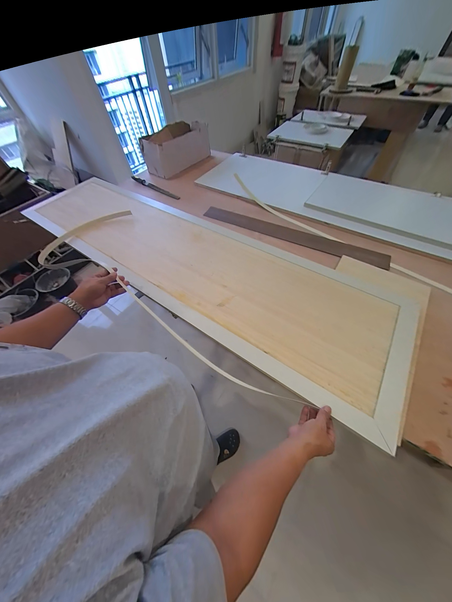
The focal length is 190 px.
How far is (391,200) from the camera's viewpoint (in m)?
0.96

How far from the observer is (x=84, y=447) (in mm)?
176

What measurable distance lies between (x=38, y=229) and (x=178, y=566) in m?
2.19

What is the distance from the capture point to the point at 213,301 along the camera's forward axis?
0.66 metres

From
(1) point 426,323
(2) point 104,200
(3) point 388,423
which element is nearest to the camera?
(3) point 388,423

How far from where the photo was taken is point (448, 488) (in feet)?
2.96

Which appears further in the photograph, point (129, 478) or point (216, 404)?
point (216, 404)

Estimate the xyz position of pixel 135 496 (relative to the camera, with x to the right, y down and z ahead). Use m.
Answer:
(-0.091, 0.197, 0.191)

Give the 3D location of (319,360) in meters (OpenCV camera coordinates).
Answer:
(0.264, 0.166, 0.534)

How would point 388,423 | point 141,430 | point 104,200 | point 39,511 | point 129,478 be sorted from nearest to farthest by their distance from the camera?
point 39,511, point 129,478, point 141,430, point 388,423, point 104,200

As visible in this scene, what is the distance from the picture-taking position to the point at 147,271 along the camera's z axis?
2.507 ft

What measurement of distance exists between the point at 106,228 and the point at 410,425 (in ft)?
4.40

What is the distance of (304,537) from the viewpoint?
1.00 metres

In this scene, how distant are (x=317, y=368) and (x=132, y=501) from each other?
0.48m

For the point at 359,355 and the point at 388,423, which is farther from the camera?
the point at 359,355

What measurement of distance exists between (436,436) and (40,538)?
728 mm

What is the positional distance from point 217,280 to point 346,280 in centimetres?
46.2

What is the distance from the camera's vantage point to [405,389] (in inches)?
18.94

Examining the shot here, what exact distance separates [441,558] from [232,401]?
108.7 centimetres

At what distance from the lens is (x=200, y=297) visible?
0.67 metres

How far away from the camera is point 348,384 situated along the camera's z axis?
1.618ft

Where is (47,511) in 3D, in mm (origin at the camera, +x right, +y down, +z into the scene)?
(-124, 146, 132)

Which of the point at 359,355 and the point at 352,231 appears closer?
the point at 359,355
